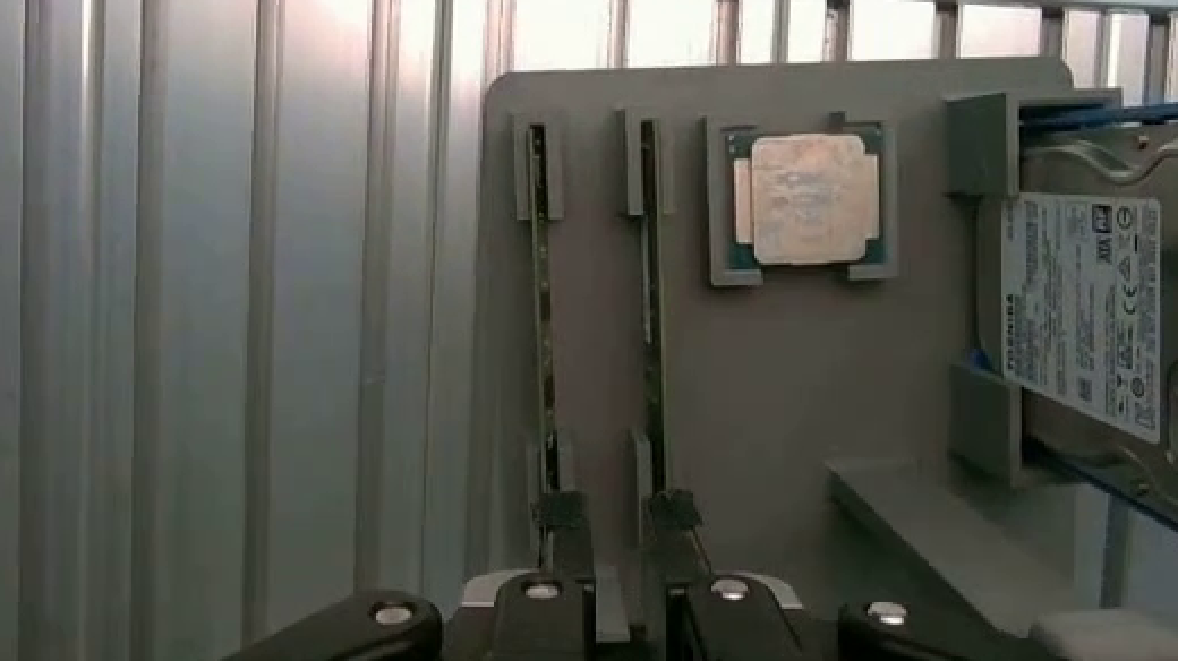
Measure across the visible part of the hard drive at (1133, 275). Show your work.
True span ≈ 9.9 cm
Opposite edges: (1133, 127), (1133, 499)
Apparent span = 499 − 127 = 372 px
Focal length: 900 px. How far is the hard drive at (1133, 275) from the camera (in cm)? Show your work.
Depth = focal length × true span ÷ apparent span = 900 × 9.9 ÷ 372 = 24.0 cm
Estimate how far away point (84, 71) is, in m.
0.307
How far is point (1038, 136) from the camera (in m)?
0.272
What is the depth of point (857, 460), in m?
0.317
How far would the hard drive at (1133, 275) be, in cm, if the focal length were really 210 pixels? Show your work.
Depth = focal length × true span ÷ apparent span = 210 × 9.9 ÷ 372 = 5.6 cm
